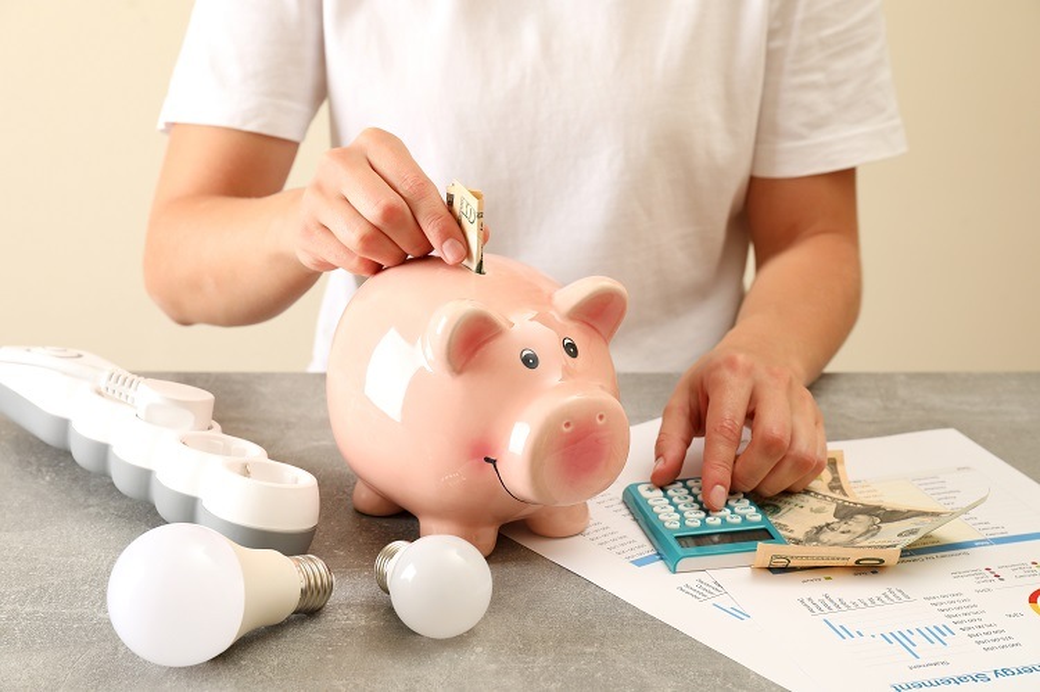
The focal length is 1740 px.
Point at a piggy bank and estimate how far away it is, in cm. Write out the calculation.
Location: (480, 395)
Edges: (327, 370), (627, 426)
Size in pixels = √((627 − 327)² + (426 − 370)²) = 305 px
Real size ≈ 14.7 cm
Depth = focal length × real size ÷ size in pixels = 1740 × 14.7 ÷ 305 = 83.9 cm
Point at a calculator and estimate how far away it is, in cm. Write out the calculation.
Location: (699, 526)
Edges: (621, 497), (785, 542)
Size in pixels = √((785 − 621)² + (542 − 497)²) = 170 px
Real size ≈ 8.8 cm
Depth = focal length × real size ÷ size in pixels = 1740 × 8.8 ÷ 170 = 90.1 cm
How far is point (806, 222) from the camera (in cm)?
123.4
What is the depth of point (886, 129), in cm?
122.6
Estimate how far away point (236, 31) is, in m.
1.16
